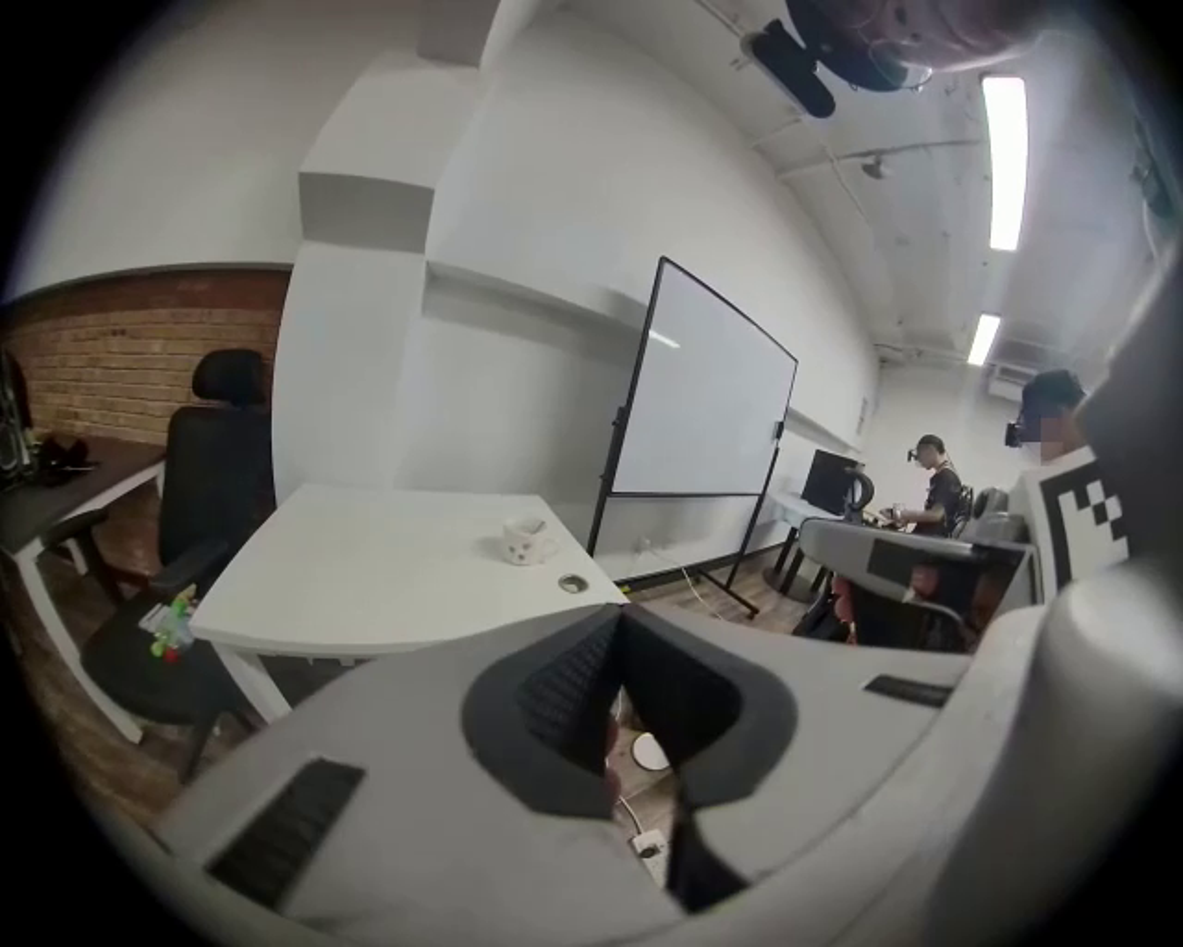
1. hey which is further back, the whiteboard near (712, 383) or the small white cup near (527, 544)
the whiteboard
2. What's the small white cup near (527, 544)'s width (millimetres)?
~111 mm
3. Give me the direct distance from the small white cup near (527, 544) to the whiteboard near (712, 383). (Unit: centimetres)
~99.7 cm
